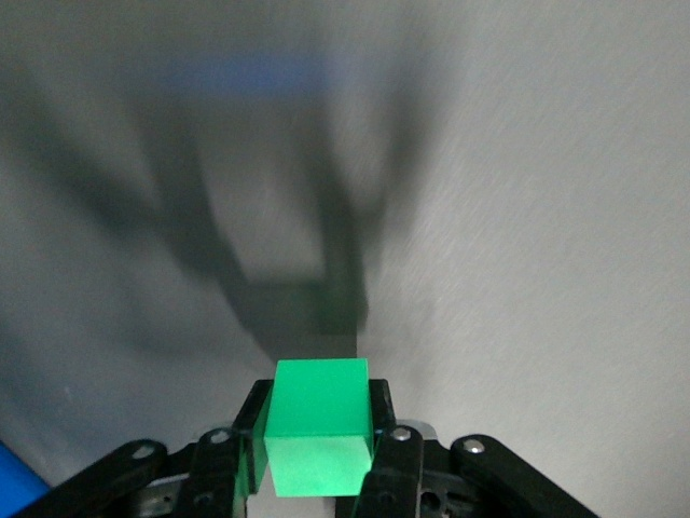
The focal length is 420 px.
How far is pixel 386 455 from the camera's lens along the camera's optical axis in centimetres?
10.6

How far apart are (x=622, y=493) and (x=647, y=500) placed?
0.019 meters

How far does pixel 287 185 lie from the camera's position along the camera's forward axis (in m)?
0.135

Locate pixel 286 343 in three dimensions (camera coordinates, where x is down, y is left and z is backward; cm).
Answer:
(3.4, 2.7, -18.0)

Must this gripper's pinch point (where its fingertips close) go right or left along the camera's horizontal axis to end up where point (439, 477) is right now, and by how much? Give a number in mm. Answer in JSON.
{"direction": "right", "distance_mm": 34}

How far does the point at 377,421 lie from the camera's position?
0.421ft

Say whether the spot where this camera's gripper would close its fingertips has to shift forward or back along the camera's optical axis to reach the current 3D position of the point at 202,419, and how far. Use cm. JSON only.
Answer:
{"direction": "forward", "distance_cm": 4.8}

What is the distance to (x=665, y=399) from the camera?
0.201 meters

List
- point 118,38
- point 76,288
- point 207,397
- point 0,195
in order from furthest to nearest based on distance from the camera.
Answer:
point 207,397
point 76,288
point 0,195
point 118,38

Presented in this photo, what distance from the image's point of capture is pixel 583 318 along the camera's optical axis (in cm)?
17.0

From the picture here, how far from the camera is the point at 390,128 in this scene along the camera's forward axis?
0.407 feet

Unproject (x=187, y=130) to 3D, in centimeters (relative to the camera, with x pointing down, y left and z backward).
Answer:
(-4.0, 4.8, -12.4)

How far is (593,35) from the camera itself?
0.358ft

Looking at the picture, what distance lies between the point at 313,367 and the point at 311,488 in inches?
1.60

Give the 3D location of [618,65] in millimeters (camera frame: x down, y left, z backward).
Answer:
(-54, -74, -113)

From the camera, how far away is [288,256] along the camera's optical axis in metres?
0.152

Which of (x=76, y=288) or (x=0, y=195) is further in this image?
(x=76, y=288)

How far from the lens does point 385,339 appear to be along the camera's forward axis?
17.7 cm

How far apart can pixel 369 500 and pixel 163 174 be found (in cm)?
11.1

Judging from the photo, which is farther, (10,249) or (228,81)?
(10,249)

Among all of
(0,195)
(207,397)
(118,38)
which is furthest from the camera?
(207,397)

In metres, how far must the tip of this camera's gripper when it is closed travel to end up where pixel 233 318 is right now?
0.054

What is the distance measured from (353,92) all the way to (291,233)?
0.170 feet

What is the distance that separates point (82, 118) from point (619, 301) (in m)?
0.199

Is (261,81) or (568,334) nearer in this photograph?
(261,81)

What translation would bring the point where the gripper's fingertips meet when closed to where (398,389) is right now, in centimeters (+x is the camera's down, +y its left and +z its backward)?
(-0.3, -3.4, -3.3)

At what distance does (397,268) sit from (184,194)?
0.078 meters
